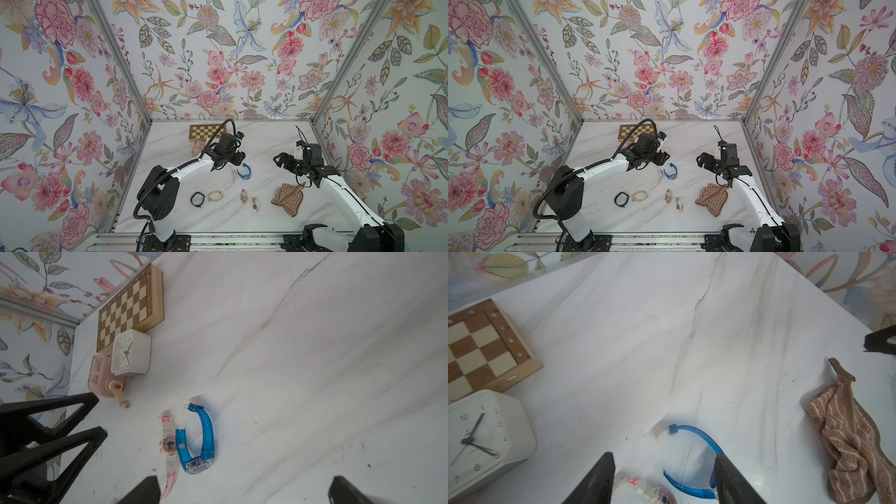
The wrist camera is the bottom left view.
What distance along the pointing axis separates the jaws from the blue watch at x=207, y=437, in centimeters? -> 14.6 cm
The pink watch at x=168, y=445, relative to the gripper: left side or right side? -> left
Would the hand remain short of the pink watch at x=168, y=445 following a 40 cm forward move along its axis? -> no
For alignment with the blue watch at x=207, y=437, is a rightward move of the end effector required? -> no
